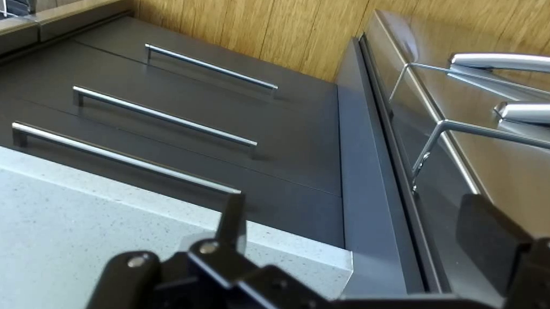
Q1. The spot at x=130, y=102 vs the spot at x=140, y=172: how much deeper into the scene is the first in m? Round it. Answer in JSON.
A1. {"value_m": 0.15}

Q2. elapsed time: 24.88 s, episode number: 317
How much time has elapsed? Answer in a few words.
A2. 24.88 s

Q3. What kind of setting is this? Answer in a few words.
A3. It looks like a kitchen.

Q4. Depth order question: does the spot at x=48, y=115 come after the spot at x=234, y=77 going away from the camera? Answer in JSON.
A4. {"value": false}

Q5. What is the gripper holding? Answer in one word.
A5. Nothing

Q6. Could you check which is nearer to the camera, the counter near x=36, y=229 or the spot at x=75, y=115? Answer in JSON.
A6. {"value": "counter near x=36, y=229"}

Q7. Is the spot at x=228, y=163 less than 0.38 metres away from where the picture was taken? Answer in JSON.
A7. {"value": false}

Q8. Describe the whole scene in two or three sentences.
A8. The view is tilted and shows a pale countertop beside a stack of dark drawers with long metal bar handles. To the right is a shiny metal appliance front with silver handles and wire-like bars, and a wood-look floor runs along the top. Black gripper parts fill the bottom of the picture.

